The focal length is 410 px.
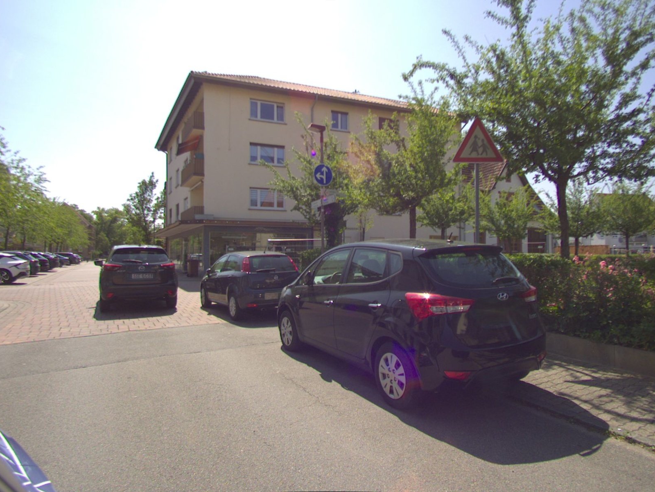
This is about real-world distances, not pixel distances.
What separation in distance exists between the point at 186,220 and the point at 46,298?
12.7 m

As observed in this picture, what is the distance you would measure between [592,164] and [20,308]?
14.8 m

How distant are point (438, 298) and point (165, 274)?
318 inches

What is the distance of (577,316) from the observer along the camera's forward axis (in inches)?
208

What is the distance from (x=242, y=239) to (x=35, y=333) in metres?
21.4

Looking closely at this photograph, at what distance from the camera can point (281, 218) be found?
1061 inches

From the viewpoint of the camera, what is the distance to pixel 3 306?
506 inches

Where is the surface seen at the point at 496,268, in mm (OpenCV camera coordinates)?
(1920, 252, 4623)

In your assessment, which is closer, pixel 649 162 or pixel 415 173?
pixel 649 162

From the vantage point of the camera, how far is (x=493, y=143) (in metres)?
6.48

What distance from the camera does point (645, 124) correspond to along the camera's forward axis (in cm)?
557

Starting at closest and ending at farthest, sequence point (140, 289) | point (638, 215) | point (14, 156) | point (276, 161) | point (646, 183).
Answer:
1. point (646, 183)
2. point (140, 289)
3. point (638, 215)
4. point (276, 161)
5. point (14, 156)

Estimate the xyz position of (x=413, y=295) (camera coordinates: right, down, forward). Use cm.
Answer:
(79, 44, 375)

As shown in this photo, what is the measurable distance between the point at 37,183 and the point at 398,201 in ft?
127

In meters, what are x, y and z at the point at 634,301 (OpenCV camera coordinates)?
(3.88, 0.69, 5.13)

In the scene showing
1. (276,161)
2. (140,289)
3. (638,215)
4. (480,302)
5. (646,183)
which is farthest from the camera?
(276,161)

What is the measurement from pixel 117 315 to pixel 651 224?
24856 mm

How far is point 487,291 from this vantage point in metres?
3.64

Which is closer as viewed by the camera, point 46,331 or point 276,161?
point 46,331

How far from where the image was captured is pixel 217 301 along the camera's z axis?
11825mm

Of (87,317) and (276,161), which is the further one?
(276,161)

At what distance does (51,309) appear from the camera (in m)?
11.9

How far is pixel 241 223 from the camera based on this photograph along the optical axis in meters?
26.0
